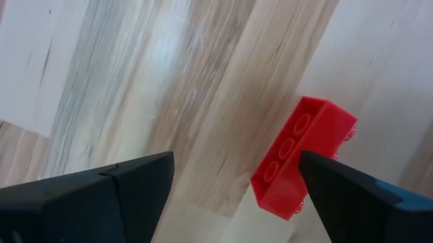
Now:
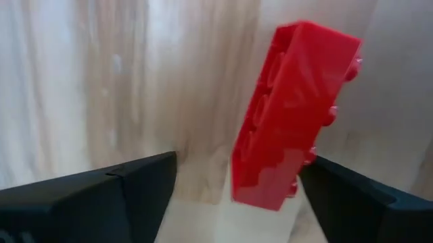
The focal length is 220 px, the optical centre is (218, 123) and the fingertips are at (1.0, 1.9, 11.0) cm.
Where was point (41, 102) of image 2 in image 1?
[122, 108]
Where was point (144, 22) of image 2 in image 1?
[222, 74]
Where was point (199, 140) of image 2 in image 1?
[233, 162]
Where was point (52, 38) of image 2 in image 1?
[154, 65]
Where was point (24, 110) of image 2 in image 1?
[106, 109]
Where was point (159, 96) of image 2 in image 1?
[214, 123]
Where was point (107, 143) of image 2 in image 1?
[162, 148]
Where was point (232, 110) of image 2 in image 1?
[263, 145]
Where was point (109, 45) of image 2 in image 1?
[193, 81]
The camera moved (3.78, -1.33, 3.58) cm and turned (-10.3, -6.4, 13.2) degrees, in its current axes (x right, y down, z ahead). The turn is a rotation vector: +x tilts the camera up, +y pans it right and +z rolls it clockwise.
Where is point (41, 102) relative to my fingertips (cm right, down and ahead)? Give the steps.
Match in image 1: (122, 108)
Lens distortion: small
Without the rotation = (122, 108) rotated by (10.3, 6.4, -13.2) degrees = (143, 89)
Parallax in x = 143 − 41 = 102 px
Pixels from centre = 143 − 218 = -75 px
Depth = (focal length × move right − pixels from centre × move ahead) ÷ parallax = (220 × 3.78 − (-75) × 3.58) ÷ 102 = (831.6 − (-268.5)) ÷ 102 = 1100.1 ÷ 102 = 10.8 cm
Right of the camera = (x − centre x) × depth ÷ focal length = (41 − 218) × 10.8 ÷ 220 = -8.7 cm
Down from the camera = (y − centre y) × depth ÷ focal length = (102 − 123) × 10.8 ÷ 220 = -1.0 cm
From the fingertips = (right, down, depth) − fingertips = (-8.7, -1.0, 10.8) − (1.0, 1.9, 11.0) = (-9.7, -2.9, -0.2) cm
Would closing now pinch that exact spot? no
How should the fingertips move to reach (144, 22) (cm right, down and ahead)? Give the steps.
Match in image 1: (222, 74)
Lens distortion: small
Without the rotation = (222, 74) rotated by (10.3, 6.4, -13.2) degrees = (231, 28)
Parallax in x = 231 − 144 = 87 px
Pixels from centre = 231 − 218 = 13 px
Depth = (focal length × move right − pixels from centre × move ahead) ÷ parallax = (220 × 3.78 − 13 × 3.58) ÷ 87 = (831.6 − 46.54) ÷ 87 = 785.06 ÷ 87 = 9.0 cm
Right of the camera = (x − centre x) × depth ÷ focal length = (144 − 218) × 9.0 ÷ 220 = -3.0 cm
Down from the camera = (y − centre y) × depth ÷ focal length = (22 − 123) × 9.0 ÷ 220 = -4.1 cm
From the fingertips = (right, down, depth) − fingertips = (-3.0, -4.1, 9.0) − (1.0, 1.9, 11.0) = (-4.0, -6.0, -2.0) cm
Would closing now pinch that exact spot? no
